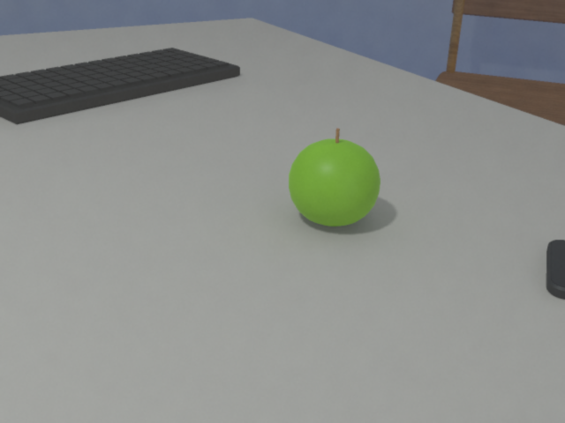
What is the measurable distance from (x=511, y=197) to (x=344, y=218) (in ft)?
0.542

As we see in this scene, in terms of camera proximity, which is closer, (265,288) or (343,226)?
(265,288)

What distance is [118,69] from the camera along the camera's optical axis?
0.858 meters

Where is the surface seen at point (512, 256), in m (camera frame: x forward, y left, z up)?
(0.497, -0.156, -0.031)

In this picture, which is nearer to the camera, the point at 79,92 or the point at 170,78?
the point at 79,92

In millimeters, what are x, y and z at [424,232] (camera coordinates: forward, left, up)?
(527, -102, -15)

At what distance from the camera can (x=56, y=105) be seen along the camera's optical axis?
73.6 cm

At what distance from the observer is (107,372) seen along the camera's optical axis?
1.205ft

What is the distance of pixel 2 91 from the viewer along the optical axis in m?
0.757

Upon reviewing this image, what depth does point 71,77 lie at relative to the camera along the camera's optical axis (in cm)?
81.7

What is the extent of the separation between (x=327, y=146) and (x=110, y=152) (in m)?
0.236

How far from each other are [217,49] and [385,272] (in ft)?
2.159

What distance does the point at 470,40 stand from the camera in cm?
283.2

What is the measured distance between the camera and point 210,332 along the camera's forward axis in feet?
1.319

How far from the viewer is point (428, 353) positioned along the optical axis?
391mm

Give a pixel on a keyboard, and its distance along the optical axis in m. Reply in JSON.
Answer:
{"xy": [105, 83], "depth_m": 0.799}

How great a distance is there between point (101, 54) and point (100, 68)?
14.8 centimetres

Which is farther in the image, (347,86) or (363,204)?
(347,86)
